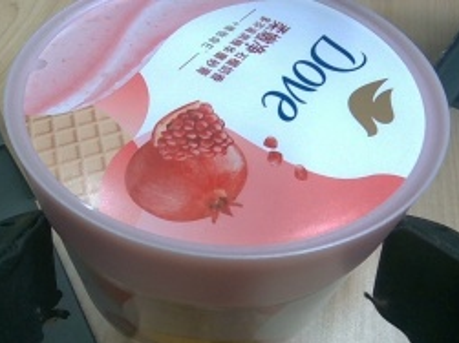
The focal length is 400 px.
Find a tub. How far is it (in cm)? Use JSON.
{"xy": [222, 174], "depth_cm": 6.7}
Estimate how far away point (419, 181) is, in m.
0.067
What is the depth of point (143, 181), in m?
0.067
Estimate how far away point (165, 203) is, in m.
0.065
